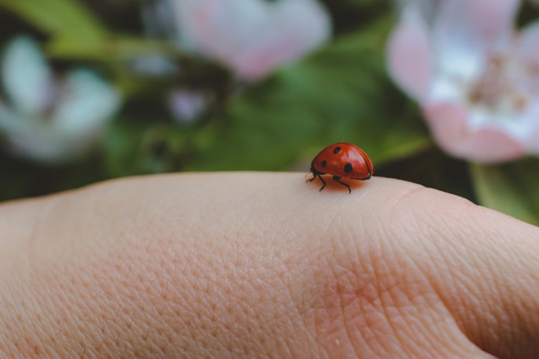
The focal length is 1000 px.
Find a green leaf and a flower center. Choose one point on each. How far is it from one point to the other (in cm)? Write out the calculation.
Green leaf: pixel (315, 112), depth ≈ 16.1 cm
Flower center: pixel (498, 86), depth ≈ 17.0 cm
Gap in the image plane ≈ 3.2 cm
Depth gap = 17.0 - 16.1 = 0.9 cm
Distance = sqrt(gap in the image plane^2 + depth gap^2) = sqrt(3.2^2 + 0.9^2) = 3.3 cm
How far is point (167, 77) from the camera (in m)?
0.183
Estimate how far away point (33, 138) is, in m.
0.173
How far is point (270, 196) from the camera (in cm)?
13.6
